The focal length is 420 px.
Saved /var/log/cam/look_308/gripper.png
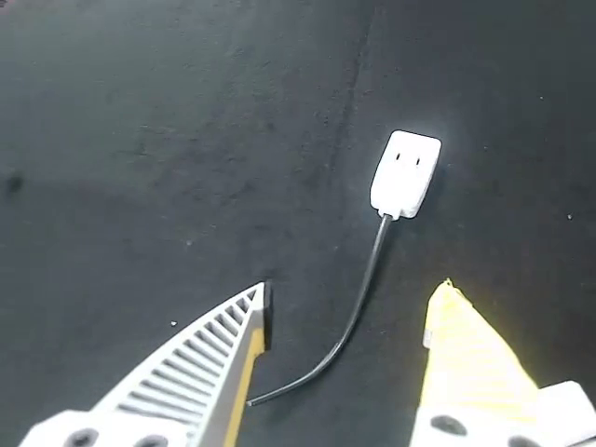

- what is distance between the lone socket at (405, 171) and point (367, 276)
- 0.063 m.
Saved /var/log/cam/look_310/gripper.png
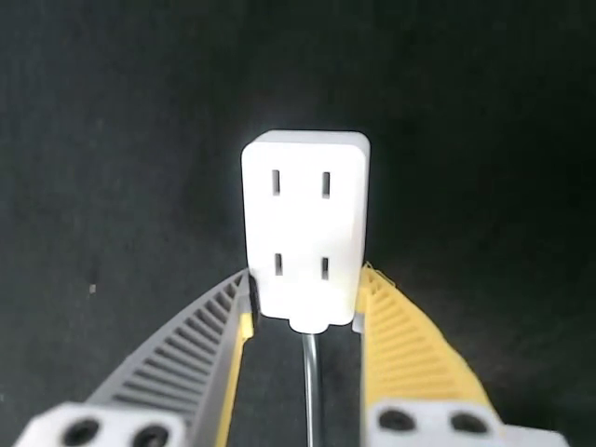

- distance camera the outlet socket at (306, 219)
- 0.102 m.
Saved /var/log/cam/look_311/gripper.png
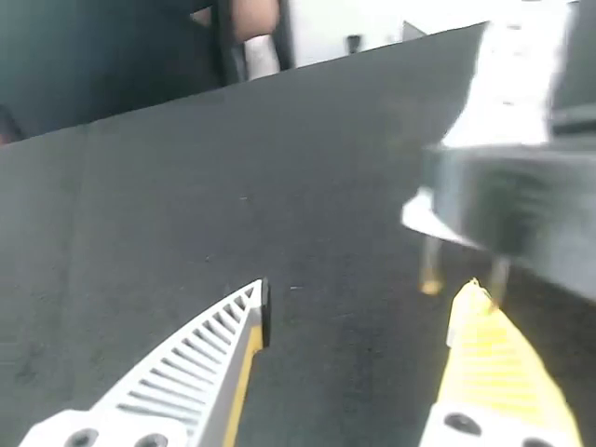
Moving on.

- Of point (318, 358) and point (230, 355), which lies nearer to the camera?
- Point (230, 355).
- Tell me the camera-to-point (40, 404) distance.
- 0.212 m.
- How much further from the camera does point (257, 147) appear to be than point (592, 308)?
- 0.125 m.
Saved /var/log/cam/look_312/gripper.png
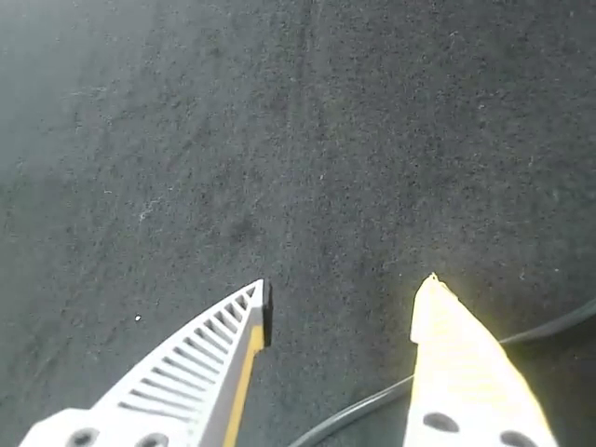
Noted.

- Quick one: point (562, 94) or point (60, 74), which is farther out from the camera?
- Point (60, 74).
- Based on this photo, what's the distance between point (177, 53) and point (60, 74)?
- 0.085 m.
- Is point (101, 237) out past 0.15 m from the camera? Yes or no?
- Yes.
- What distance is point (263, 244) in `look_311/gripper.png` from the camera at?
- 0.269 m.
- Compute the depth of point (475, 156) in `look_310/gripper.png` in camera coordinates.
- 0.114 m.
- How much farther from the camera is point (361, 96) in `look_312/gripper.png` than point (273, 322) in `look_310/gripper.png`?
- 0.054 m.
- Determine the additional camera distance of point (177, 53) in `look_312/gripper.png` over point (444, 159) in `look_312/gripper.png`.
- 0.069 m.
